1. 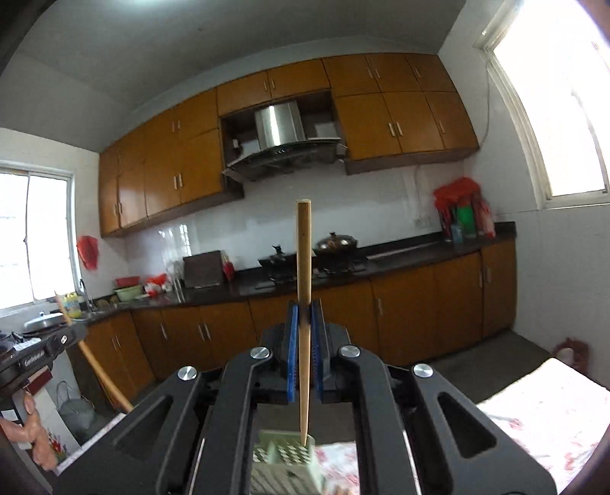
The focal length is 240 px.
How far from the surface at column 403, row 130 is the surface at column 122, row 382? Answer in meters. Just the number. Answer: 2.87
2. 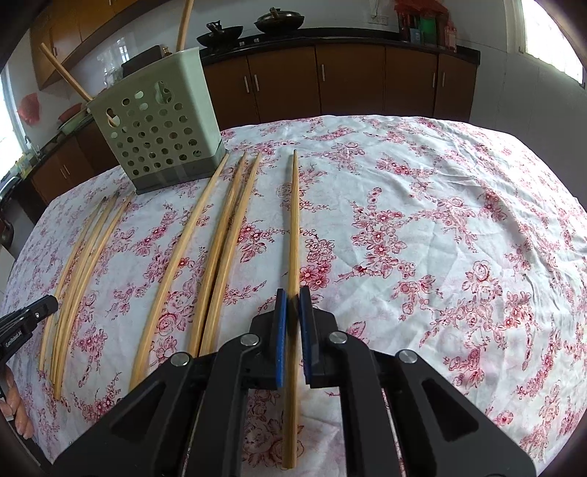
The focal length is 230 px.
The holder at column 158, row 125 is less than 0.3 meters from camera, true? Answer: Yes.
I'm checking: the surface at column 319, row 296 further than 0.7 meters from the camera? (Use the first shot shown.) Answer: Yes.
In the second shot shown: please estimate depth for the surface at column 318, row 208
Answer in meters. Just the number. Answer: 0.18
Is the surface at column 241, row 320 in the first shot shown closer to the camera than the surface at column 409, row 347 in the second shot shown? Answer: No.
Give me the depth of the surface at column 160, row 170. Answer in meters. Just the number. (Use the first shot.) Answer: 1.65
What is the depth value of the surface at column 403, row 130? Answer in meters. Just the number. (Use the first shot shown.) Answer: 1.44
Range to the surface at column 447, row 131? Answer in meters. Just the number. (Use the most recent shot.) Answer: 0.27
